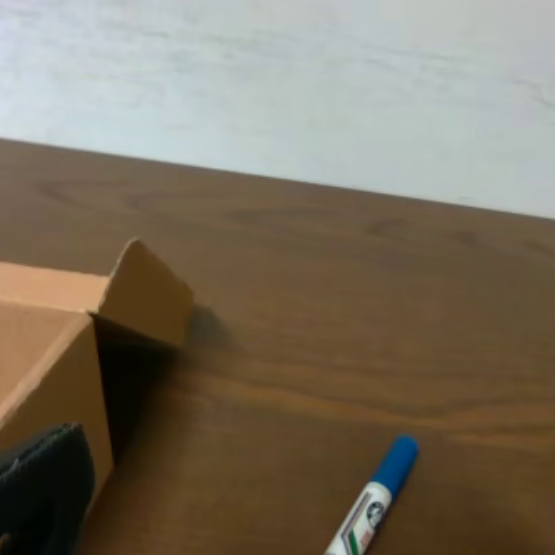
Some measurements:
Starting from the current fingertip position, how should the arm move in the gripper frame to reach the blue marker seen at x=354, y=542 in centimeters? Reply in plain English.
0.3 centimetres right, 14.4 centimetres down and 9.8 centimetres forward from the fingertips.
